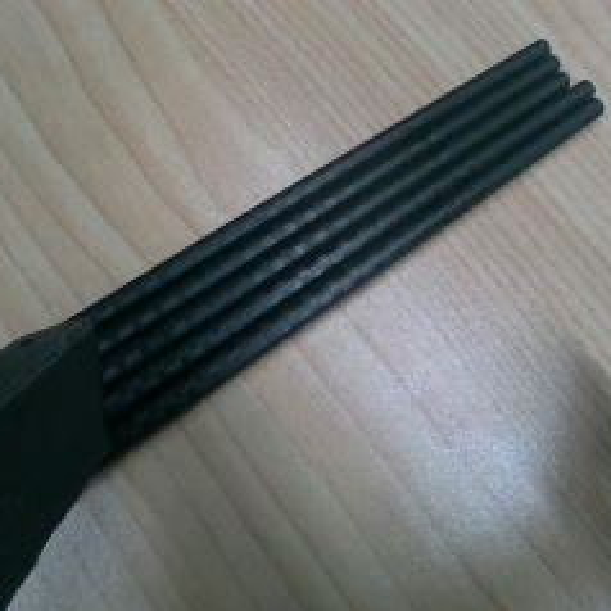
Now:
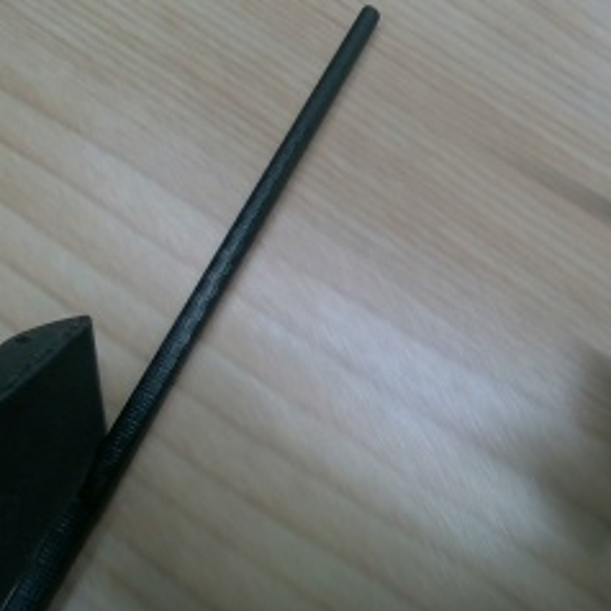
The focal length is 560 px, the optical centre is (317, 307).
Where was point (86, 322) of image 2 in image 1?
on the gripper
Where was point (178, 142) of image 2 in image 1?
out of view
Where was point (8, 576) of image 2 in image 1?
on the gripper
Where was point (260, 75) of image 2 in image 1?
out of view
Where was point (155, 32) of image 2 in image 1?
out of view
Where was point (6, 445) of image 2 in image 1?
on the gripper
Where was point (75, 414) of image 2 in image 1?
on the gripper
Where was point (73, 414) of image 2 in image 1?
on the gripper
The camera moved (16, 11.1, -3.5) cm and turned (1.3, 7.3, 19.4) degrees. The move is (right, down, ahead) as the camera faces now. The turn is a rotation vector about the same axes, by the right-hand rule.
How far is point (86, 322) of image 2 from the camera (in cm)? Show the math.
Same point in image 1: it moves with the camera, so can't triangulate
Depth by eye ≈ 8.1 cm
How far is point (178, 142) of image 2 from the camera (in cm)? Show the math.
Same point in image 1: out of view, so can't triangulate
Depth by eye ≈ 11.6 cm
